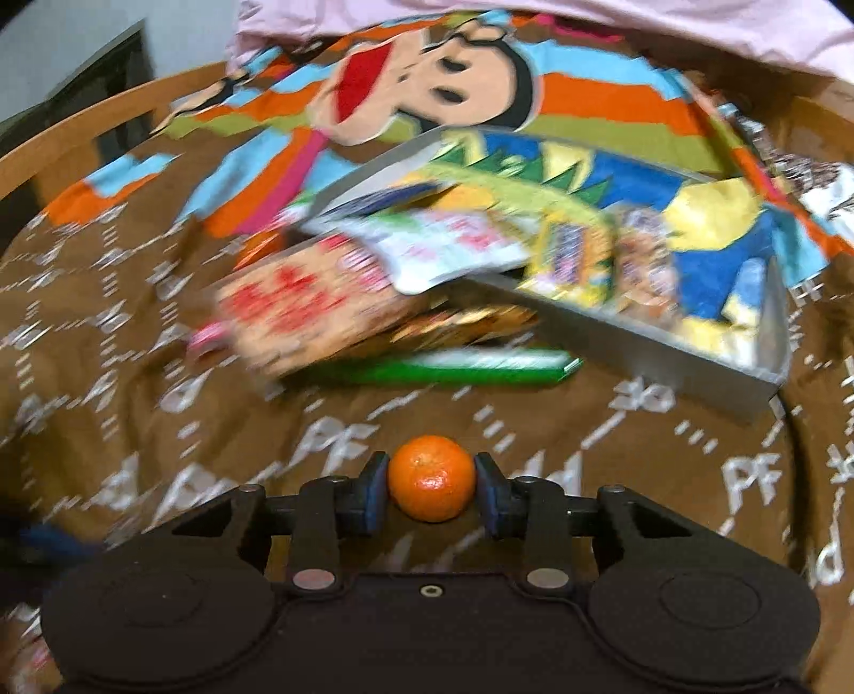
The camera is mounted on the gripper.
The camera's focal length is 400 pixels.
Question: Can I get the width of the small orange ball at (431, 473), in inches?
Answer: 1.1 in

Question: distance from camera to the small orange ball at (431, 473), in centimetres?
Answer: 12.2 cm

